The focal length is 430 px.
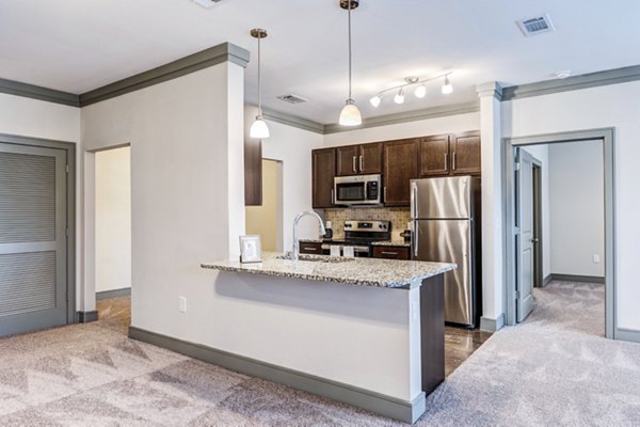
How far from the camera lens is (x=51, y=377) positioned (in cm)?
318

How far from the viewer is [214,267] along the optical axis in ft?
10.1

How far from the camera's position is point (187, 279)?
3717mm

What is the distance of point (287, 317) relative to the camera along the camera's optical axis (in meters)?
3.00

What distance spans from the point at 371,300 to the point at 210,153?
1.83 meters

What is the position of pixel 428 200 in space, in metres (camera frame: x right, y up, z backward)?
(1.19, 0.15, -4.73)

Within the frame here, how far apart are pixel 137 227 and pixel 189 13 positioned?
215 centimetres

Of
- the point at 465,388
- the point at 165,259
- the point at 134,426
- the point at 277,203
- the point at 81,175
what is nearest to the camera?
the point at 134,426

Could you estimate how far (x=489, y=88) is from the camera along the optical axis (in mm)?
4422

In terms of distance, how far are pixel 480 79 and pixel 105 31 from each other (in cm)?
337

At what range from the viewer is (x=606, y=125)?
4086 millimetres

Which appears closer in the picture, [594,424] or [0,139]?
[594,424]

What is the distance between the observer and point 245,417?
253cm

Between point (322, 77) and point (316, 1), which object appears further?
point (322, 77)

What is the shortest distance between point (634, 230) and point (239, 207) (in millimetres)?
3578

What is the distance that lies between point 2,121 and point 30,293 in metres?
1.75

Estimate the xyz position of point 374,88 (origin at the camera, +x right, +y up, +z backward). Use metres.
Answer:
(0.58, 1.33, -4.57)

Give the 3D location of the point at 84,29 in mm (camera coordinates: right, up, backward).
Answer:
(-1693, 1324, -3105)

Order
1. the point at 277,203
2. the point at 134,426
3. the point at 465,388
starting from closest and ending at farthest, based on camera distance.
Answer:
the point at 134,426 < the point at 465,388 < the point at 277,203

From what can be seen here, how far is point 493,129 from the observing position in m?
4.49

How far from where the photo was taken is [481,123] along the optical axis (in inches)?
179

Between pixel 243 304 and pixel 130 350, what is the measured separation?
4.28 feet

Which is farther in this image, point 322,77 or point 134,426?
point 322,77
